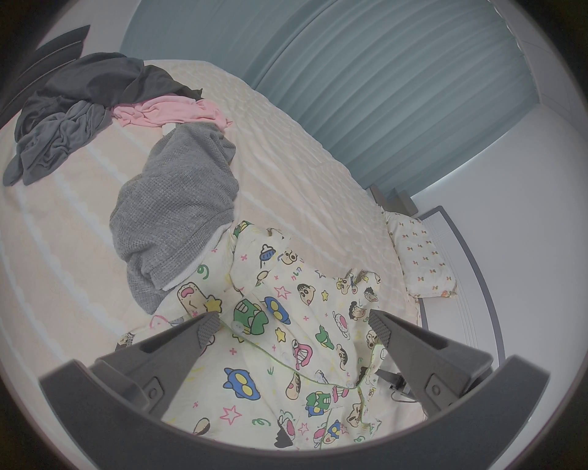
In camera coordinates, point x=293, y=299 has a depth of 0.26 m.
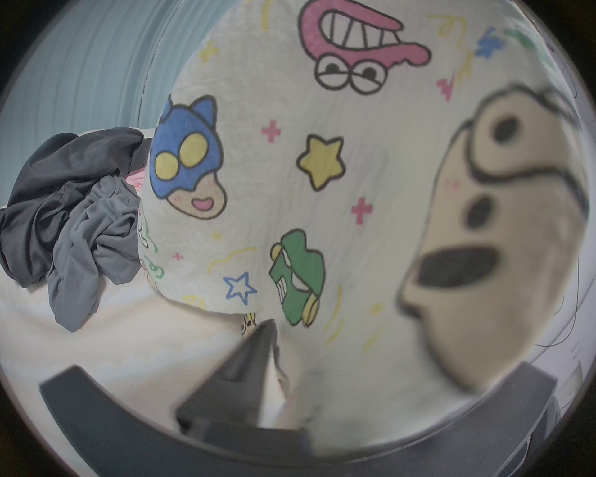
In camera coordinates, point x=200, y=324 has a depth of 0.13 m.
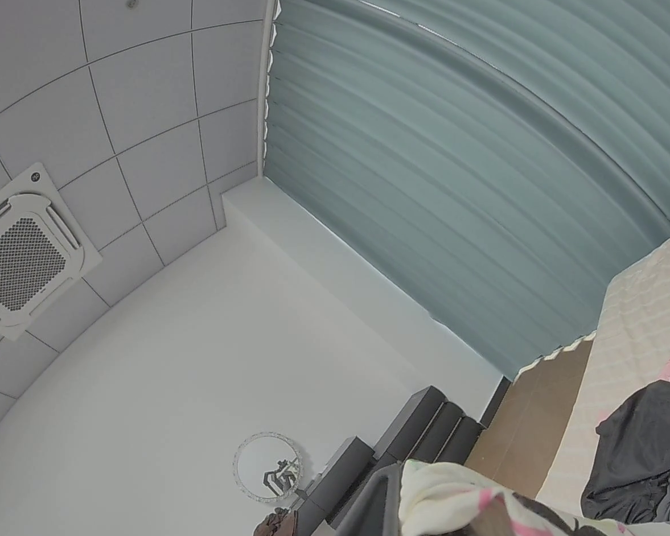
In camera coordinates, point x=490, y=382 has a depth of 2.00 m.
